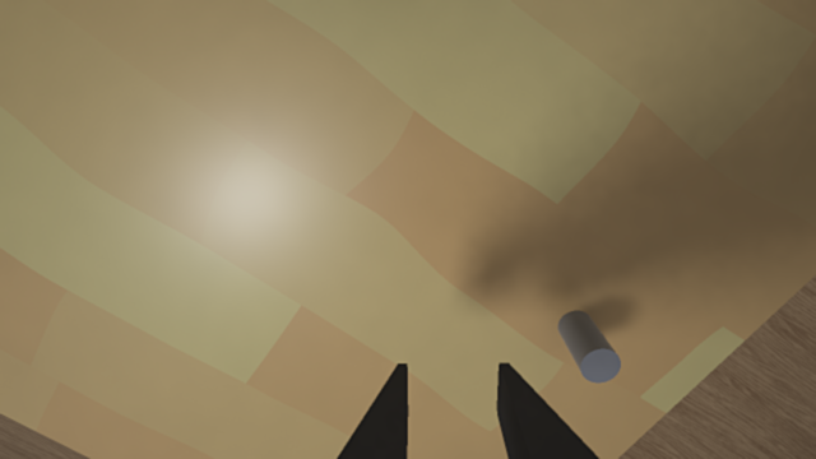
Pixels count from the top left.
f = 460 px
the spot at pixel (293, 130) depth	16.1 centimeters
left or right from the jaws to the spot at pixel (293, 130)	left
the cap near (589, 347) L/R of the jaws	right
